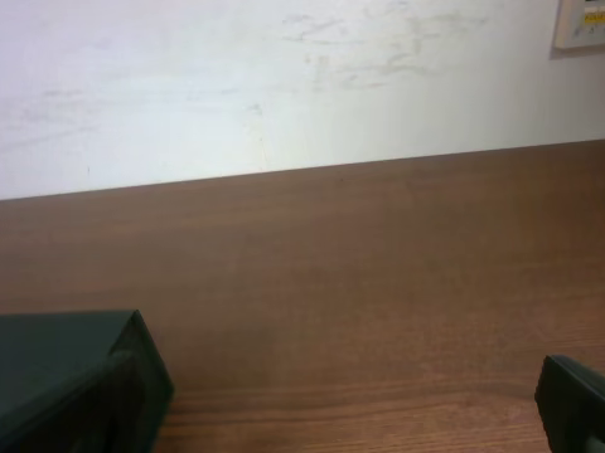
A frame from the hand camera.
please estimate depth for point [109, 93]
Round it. ~0.58 metres
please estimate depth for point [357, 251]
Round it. ~0.43 metres
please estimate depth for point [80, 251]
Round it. ~0.51 metres
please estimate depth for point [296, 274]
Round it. ~0.41 metres
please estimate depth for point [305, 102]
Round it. ~0.58 metres
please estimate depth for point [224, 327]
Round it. ~0.36 metres
